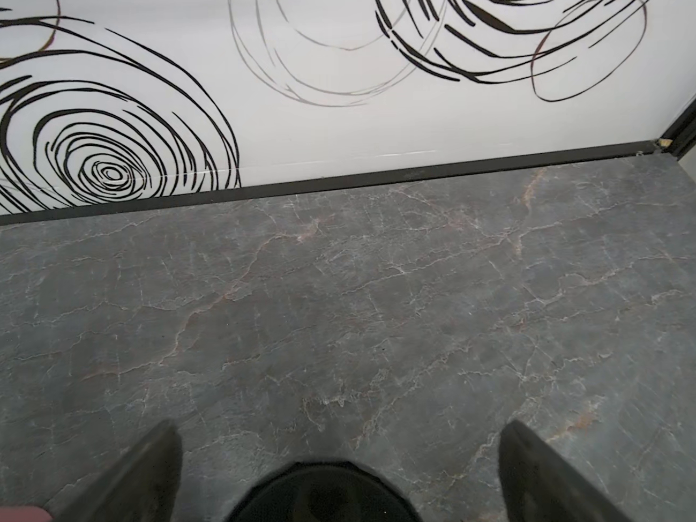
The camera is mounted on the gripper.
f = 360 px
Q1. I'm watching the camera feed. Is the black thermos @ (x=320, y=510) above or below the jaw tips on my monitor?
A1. below

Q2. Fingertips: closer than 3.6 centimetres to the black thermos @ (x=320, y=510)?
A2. yes

